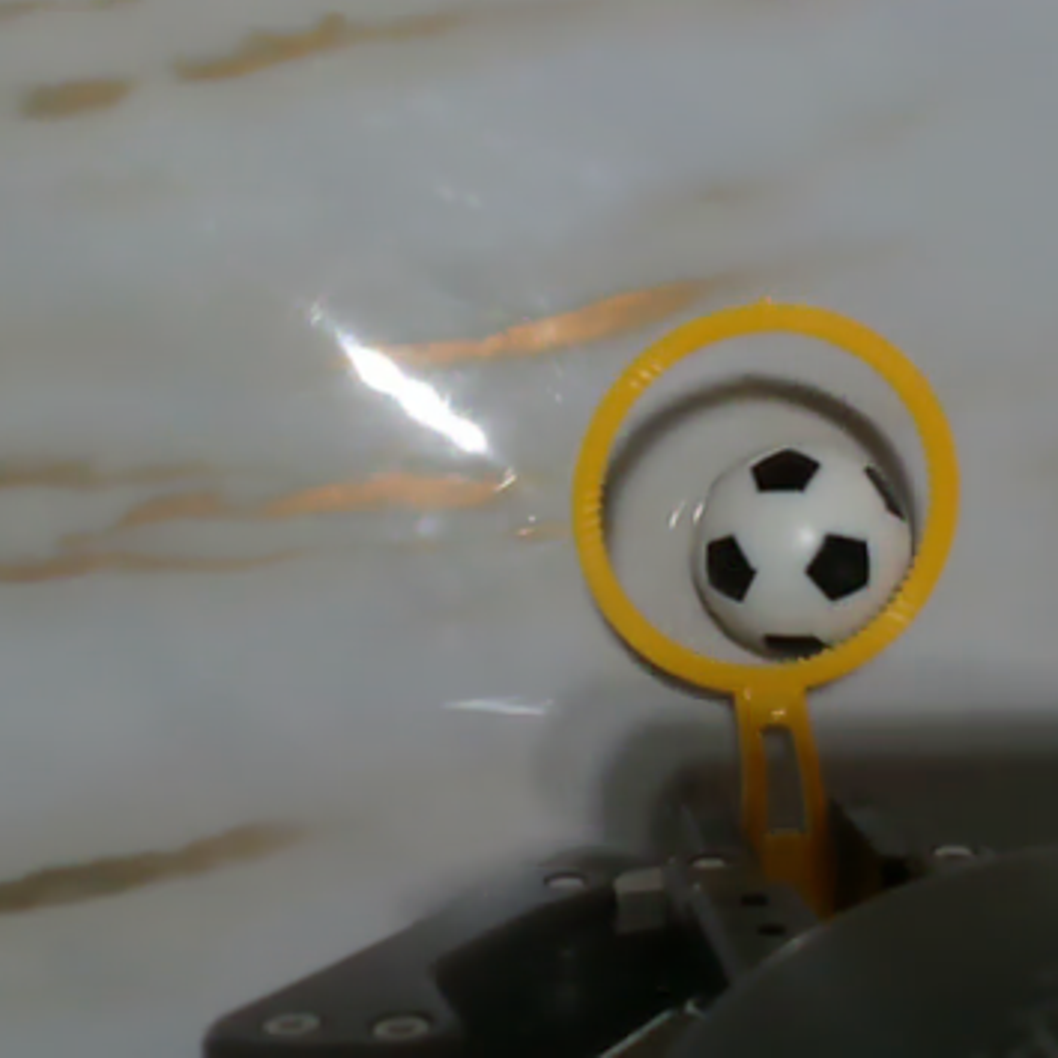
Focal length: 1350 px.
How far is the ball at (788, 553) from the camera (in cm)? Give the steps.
True size ≈ 3.6 cm
Edge pixels: (701, 597), (901, 497)
Size in the image = √((901 - 701)² + (597 - 497)²) = 224 px
Depth = focal length × true size / size in the image = 1350 × 3.6 / 224 = 21.7 cm
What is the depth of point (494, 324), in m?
0.24
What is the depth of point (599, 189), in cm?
24.5
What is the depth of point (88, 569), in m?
0.24
